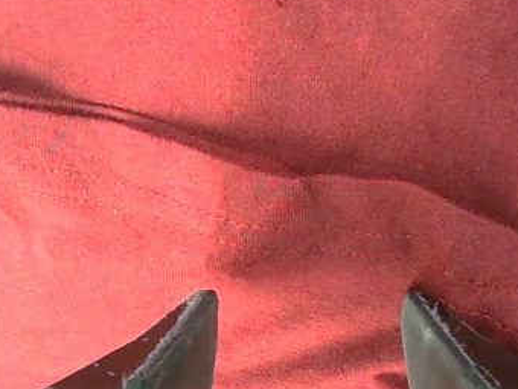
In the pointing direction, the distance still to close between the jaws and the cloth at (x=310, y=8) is 3.5 centimetres.
